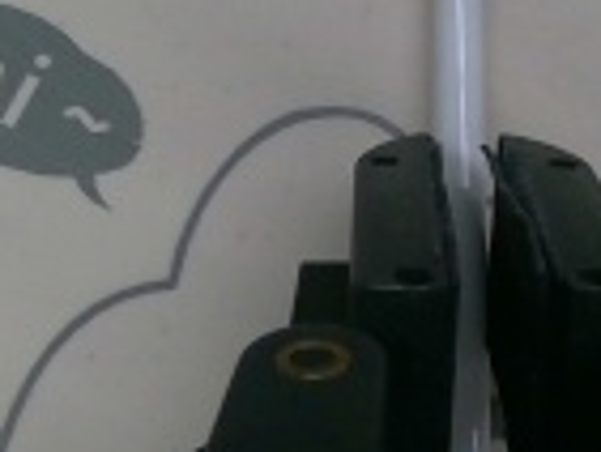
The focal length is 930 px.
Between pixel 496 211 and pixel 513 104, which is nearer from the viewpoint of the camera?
pixel 496 211

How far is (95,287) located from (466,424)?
4.7 cm

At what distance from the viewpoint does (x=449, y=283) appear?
76 millimetres

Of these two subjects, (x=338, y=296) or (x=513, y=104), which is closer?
(x=338, y=296)

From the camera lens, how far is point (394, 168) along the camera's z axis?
0.09m

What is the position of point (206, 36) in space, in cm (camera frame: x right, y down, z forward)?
(-1.2, -2.4, 11.9)

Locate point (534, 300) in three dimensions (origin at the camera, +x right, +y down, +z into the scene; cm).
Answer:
(2.0, 0.6, 7.7)

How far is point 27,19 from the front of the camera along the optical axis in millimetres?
121

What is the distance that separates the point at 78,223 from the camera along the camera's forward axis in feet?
0.38

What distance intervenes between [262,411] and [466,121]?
58mm

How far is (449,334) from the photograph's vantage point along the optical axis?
7.6 cm

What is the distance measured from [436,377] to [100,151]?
0.190 ft

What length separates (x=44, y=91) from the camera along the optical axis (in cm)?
11.8

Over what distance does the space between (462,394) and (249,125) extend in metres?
0.04

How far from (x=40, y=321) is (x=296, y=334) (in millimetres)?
50

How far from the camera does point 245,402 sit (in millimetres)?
66

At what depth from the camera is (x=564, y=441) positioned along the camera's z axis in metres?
0.07

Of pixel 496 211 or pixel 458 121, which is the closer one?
pixel 496 211

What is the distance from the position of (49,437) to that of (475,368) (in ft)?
0.16

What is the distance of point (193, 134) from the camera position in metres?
0.12

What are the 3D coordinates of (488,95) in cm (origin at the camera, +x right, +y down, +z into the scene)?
(2.4, -1.6, 11.5)
